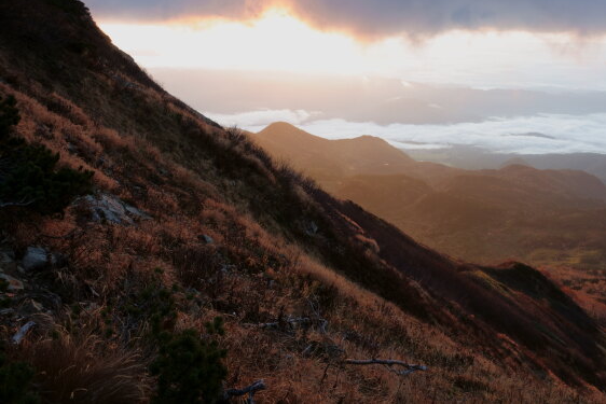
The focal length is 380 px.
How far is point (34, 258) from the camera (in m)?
4.359
